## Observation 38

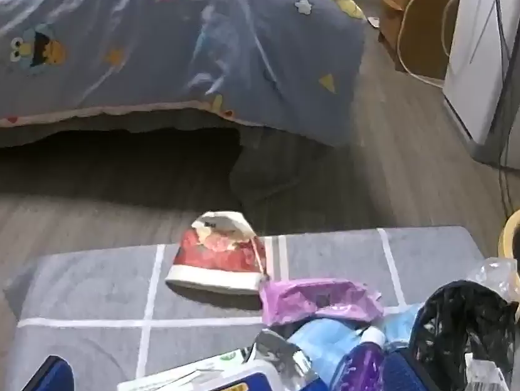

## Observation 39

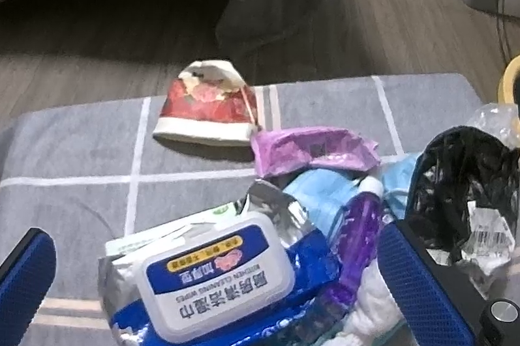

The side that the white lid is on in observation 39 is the right.
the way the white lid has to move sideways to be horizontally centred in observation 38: left.
